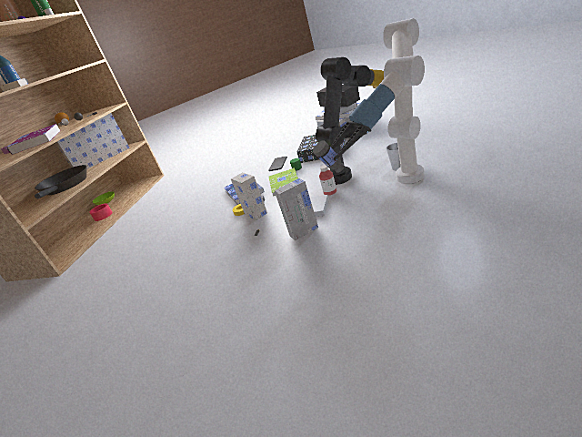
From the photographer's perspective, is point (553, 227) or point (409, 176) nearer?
point (553, 227)

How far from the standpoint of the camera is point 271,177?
169.4 cm

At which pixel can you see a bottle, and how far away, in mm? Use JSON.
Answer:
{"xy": [327, 181], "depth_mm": 1405}

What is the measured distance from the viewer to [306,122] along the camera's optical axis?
233.1 centimetres

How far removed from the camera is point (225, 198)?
168.3cm

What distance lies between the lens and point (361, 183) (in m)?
1.445

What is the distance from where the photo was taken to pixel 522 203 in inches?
42.04

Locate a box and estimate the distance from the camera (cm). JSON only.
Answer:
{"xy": [249, 196], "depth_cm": 138.2}

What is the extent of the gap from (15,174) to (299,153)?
132.1 cm

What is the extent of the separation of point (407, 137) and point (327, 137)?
29.5cm

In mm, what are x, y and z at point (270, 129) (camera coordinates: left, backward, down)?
(135, -2421, -587)

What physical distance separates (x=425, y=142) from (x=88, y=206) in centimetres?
179.9

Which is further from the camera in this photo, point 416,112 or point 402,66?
point 416,112

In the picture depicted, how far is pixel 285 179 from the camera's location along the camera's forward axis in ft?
5.352

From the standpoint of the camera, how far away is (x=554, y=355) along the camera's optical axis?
0.677 meters

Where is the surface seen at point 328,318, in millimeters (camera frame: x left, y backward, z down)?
(-93, -905, 246)

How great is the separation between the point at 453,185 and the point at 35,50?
6.861 ft

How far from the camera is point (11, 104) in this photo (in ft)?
5.616

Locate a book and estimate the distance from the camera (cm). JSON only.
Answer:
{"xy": [282, 179], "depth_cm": 164.2}
